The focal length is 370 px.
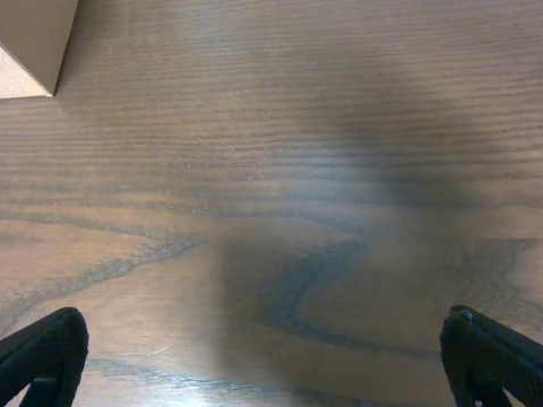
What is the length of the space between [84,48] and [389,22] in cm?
19.9

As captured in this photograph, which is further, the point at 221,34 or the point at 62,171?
the point at 221,34

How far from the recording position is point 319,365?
6.38 inches

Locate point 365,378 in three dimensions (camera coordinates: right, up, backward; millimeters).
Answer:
(41, -75, -159)

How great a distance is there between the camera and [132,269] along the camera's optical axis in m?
0.183

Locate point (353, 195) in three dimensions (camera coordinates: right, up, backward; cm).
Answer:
(4.2, 0.4, -18.9)

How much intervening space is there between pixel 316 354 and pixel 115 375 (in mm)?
92

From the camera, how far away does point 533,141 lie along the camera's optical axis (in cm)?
19.3

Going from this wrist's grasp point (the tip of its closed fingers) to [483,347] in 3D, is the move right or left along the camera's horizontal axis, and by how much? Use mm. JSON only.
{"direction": "right", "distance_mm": 48}

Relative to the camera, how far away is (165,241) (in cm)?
18.7

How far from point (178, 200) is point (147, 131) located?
0.049 m

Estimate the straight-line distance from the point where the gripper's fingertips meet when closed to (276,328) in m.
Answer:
0.078

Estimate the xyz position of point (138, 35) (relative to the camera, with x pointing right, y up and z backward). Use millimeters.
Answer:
(-89, 112, -240)

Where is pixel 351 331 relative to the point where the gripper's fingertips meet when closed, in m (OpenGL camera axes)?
(0.039, -0.023, -0.071)

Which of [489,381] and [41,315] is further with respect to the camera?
[41,315]

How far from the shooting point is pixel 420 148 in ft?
0.643

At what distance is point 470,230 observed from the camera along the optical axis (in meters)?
0.179

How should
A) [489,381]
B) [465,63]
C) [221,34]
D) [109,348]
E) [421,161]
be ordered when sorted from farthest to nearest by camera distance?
[221,34], [465,63], [421,161], [109,348], [489,381]

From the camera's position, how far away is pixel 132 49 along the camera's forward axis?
236mm

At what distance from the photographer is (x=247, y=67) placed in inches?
8.80

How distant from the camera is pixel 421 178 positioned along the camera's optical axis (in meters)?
0.190

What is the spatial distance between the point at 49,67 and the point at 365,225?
21.0cm

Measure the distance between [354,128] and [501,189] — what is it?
3.12 inches

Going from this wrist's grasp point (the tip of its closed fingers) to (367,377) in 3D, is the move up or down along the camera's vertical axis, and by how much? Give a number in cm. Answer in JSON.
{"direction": "down", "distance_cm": 4.1}

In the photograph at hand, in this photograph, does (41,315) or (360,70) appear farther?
(360,70)

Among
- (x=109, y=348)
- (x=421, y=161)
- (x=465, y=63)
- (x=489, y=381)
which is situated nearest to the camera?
(x=489, y=381)

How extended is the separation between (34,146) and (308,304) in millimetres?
184
